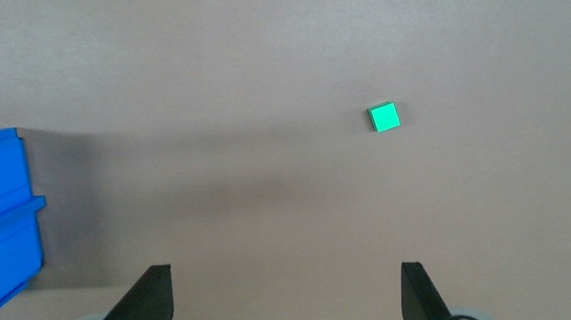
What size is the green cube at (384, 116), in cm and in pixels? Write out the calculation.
True size ≈ 3.9 cm
Edge pixels: (380, 104), (388, 129)
Size in pixels = √((388 − 380)² + (129 − 104)²) = 26 px
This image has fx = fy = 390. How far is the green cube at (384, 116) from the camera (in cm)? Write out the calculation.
Depth = focal length × true size / size in pixels = 390 × 3.9 / 26 = 58.5 cm
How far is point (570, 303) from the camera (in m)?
0.673
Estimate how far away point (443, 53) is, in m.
0.601
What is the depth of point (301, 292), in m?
0.667
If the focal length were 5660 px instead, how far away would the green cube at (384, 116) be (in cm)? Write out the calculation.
Depth = focal length × true size / size in pixels = 5660 × 3.9 / 26 = 849.0 cm
